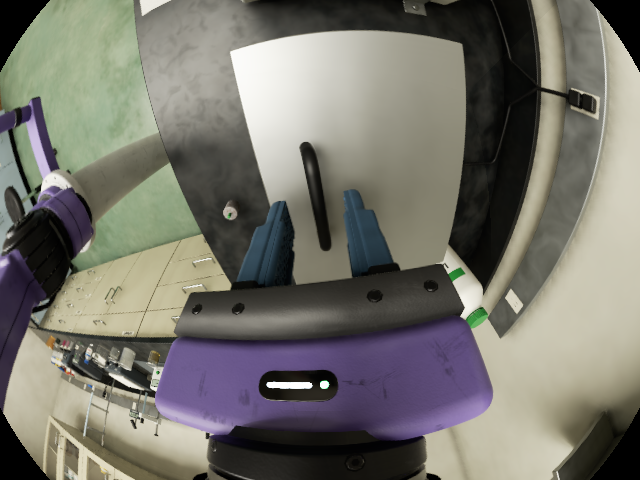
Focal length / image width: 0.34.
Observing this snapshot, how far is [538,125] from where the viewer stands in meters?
0.22

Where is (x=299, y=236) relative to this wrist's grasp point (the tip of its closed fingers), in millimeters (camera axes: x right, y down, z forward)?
(-18, 16, 52)

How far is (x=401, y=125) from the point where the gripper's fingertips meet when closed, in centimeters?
10.1

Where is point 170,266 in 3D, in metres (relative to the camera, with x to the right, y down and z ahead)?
(-0.840, 0.149, 1.019)

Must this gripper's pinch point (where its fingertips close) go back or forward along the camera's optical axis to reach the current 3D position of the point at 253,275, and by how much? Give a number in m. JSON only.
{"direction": "back", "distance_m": 0.062}

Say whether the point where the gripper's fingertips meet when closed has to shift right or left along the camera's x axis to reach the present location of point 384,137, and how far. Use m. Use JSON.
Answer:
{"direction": "right", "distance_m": 0.054}

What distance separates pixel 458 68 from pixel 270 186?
0.658 ft

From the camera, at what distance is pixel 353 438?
30 mm

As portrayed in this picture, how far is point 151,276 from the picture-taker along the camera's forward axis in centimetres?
97.3

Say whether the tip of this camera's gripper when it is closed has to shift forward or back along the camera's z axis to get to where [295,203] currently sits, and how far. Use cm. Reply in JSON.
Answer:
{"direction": "forward", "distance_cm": 3.1}

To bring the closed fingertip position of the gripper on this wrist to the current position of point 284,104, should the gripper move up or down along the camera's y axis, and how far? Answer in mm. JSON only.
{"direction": "up", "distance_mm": 78}

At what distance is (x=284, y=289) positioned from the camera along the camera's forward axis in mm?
69

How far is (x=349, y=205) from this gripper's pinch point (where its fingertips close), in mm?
34

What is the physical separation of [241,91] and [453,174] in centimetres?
20.5

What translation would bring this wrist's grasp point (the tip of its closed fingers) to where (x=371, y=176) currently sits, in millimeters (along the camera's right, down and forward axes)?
(46, -35, 26)

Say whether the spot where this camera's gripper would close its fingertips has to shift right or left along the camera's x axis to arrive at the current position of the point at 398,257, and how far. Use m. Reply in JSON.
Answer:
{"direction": "right", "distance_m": 0.093}

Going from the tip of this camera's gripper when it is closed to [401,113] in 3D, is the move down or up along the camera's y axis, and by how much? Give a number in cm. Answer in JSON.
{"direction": "up", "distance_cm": 8.3}

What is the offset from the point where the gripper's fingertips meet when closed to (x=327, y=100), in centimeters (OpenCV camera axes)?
(0.7, -8.2, -1.6)

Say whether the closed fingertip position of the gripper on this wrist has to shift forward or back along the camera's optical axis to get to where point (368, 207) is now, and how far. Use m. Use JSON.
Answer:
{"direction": "forward", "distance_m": 0.044}

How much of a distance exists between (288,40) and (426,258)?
267 mm
